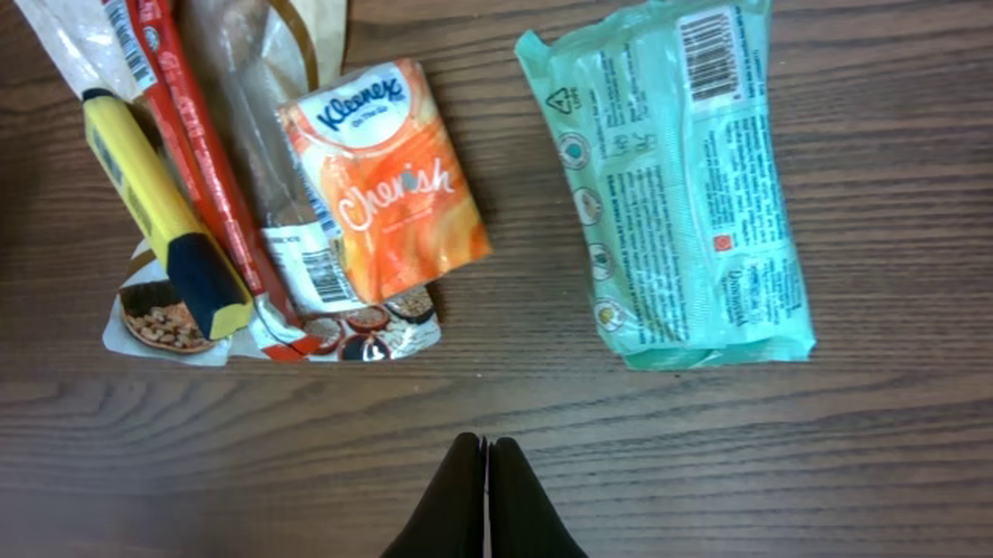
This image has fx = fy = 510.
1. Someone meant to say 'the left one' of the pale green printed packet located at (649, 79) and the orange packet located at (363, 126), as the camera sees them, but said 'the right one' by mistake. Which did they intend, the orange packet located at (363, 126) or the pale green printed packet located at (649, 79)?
The orange packet.
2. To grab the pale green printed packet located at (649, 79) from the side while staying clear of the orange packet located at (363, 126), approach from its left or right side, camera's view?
Right.
